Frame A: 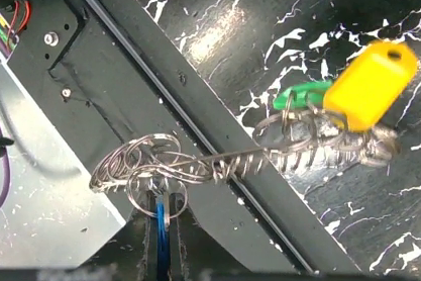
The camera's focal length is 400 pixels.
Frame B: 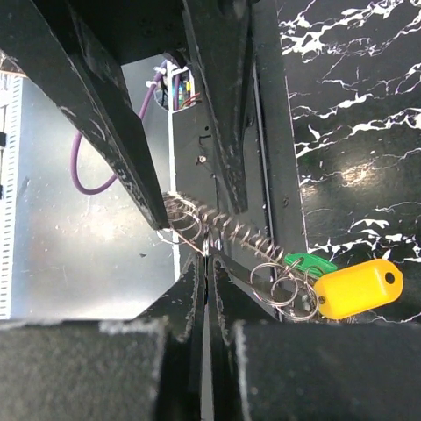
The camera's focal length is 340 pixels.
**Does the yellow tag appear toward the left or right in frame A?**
Right.

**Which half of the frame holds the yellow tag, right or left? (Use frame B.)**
Right.

